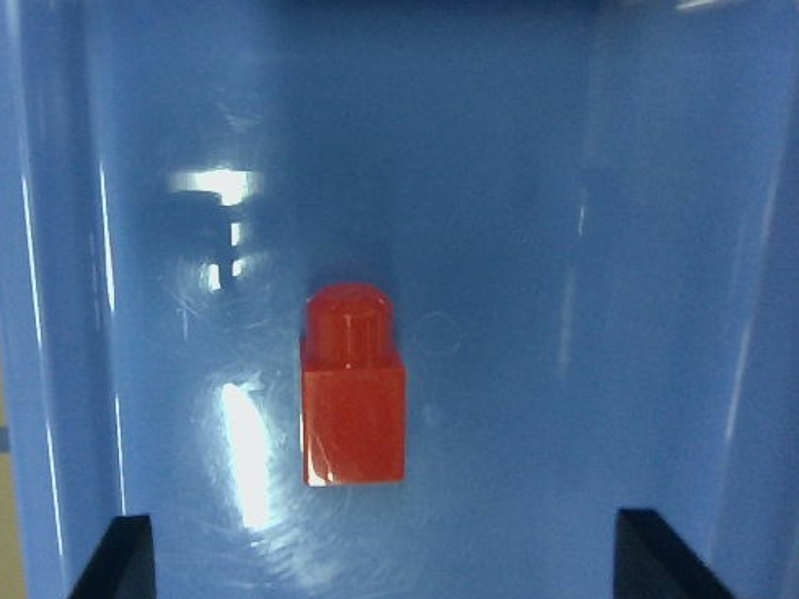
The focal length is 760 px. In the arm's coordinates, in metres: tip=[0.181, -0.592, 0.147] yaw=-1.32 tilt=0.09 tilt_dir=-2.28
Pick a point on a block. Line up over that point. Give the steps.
Block: at (353, 389)
Going straight down, the gripper lands at: (351, 407)
Error right in the picture ≈ 0.001 m
Error up in the picture ≈ 0.006 m
Picture right, in the arm's axes = (cos(yaw), sin(yaw)) = (cos(-1.32), sin(-1.32)) = (0.248, -0.969)
Picture up, in the arm's axes = (-sin(yaw), cos(yaw)) = (0.969, 0.248)
Move = error right × picture right + error up × picture up = 0.001 × (0.248, -0.969) + 0.006 × (0.969, 0.248) = (0.006, 0.001) m
New position = tip + move = (0.181, -0.592) + (0.006, 0.001) = (0.187, -0.591) m
Distance to move = √(0.006² + 0.001²) = 0.006 m
Lined up already (within 0.02 m)? 0.006 < 0.02, so yes
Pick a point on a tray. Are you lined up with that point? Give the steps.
Tray: at (57, 190)
Going straight down, the gripper lands at: (351, 407)
Error right in the picture ≈ -0.086 m
Error up in the picture ≈ 0.066 m
Picture right, in the arm's axes = (cos(yaw), sin(yaw)) = (cos(-1.32), sin(-1.32)) = (0.248, -0.969)
Picture up, in the arm's axes = (-sin(yaw), cos(yaw)) = (0.969, 0.248)
Move = error right × picture right + error up × picture up = -0.086 × (0.248, -0.969) + 0.066 × (0.969, 0.248) = (0.043, 0.100) m
New position = tip + move = (0.181, -0.592) + (0.043, 0.100) = (0.224, -0.492) m
Distance to move = √(0.043² + 0.100²) = 0.109 m
Lined up (within 0.02 m)? 0.109 ≥ 0.02, so no
